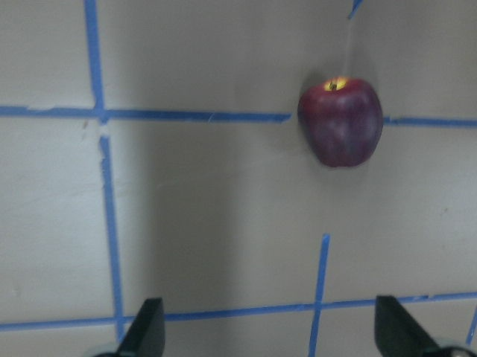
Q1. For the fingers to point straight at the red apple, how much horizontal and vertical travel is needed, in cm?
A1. 7.2 to the right, 9.8 up

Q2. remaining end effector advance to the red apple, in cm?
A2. 14.9

